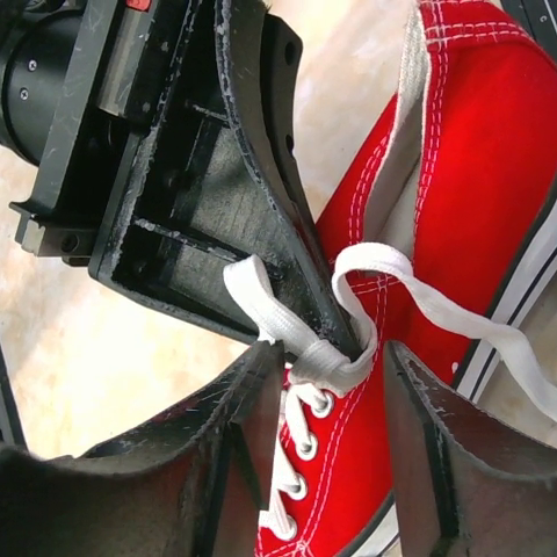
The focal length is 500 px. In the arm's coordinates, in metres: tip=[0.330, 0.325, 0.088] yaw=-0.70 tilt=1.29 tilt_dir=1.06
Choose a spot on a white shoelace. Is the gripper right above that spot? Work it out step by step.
White shoelace: pixel (325, 374)
Spot straight below the gripper: (328, 351)
Gap right in the picture ~ -0.003 m
Gap up in the picture ~ -0.006 m
Picture right, in the arm's axes = (cos(yaw), sin(yaw)) = (cos(-0.70), sin(-0.70)) = (0.765, -0.644)
Picture up, in the arm's axes = (-sin(yaw), cos(yaw)) = (0.644, 0.765)
Move = gap right * picture right + gap up * picture up = -0.003 * (0.765, -0.644) + (-0.006) * (0.644, 0.765) = (-0.006, -0.003) m
New position = tip + move = (0.330, 0.325) + (-0.006, -0.003) = (0.324, 0.322) m
Distance to move = sqrt((-0.006)**2 + (-0.003)**2) = 0.007 m
Lined up (within 0.02 m)? 0.007 < 0.02, so yes
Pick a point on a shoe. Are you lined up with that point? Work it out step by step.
Shoe: pixel (465, 197)
Spot straight below the gripper: (328, 351)
Gap right in the picture ~ 0.043 m
Gap up in the picture ~ 0.044 m
Picture right, in the arm's axes = (cos(yaw), sin(yaw)) = (cos(-0.70), sin(-0.70)) = (0.765, -0.644)
Picture up, in the arm's axes = (-sin(yaw), cos(yaw)) = (0.644, 0.765)
Move = gap right * picture right + gap up * picture up = 0.043 * (0.765, -0.644) + 0.044 * (0.644, 0.765) = (0.061, 0.006) m
New position = tip + move = (0.330, 0.325) + (0.061, 0.006) = (0.391, 0.331) m
Distance to move = sqrt(0.061**2 + 0.006**2) = 0.061 m
Lined up (within 0.02 m)? 0.061 >= 0.02, so no
